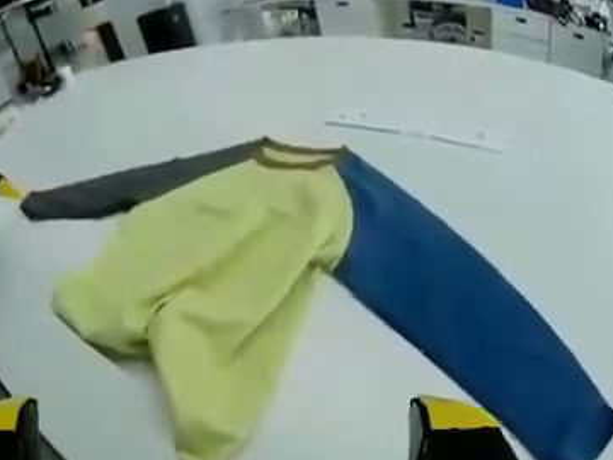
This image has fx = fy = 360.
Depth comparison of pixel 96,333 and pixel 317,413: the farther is pixel 96,333.
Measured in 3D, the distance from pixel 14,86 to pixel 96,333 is 6513 millimeters.
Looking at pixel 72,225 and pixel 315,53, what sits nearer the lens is pixel 72,225.
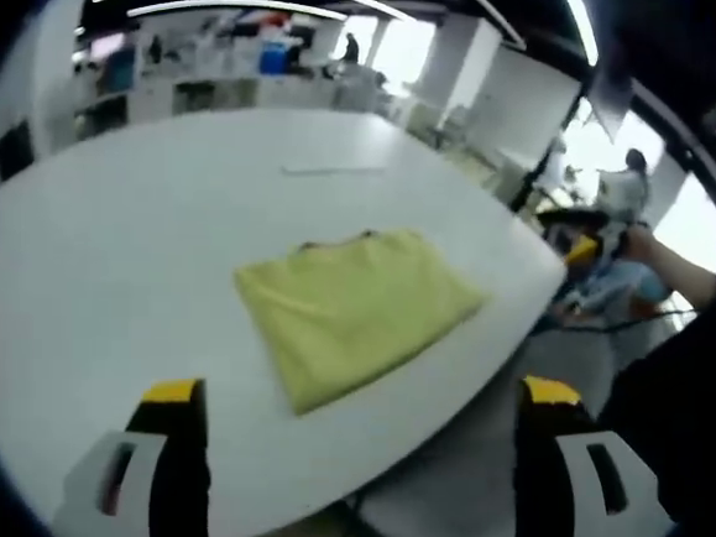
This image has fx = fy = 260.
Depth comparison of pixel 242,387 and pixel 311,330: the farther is pixel 311,330.
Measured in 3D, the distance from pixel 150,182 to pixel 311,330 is 497 millimeters.
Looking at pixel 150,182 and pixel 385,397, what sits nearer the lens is pixel 385,397.
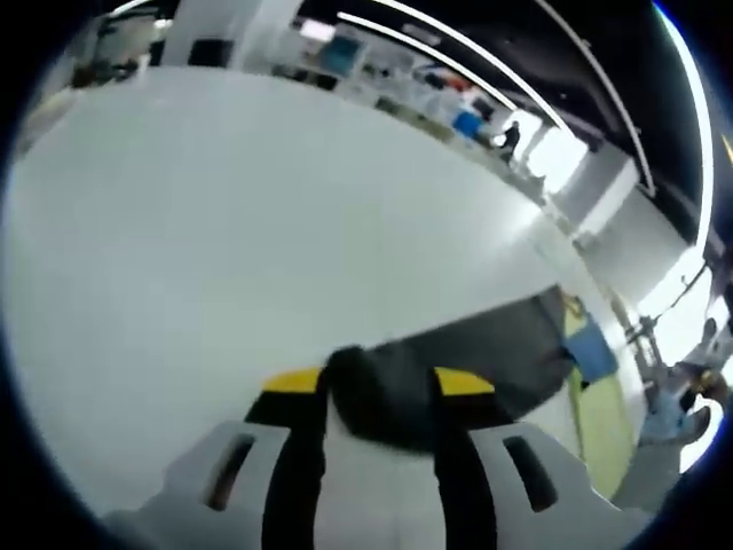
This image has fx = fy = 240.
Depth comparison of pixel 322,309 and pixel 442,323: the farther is pixel 442,323.
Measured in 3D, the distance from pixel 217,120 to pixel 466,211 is 425 millimeters.
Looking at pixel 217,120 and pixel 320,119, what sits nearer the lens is pixel 217,120.
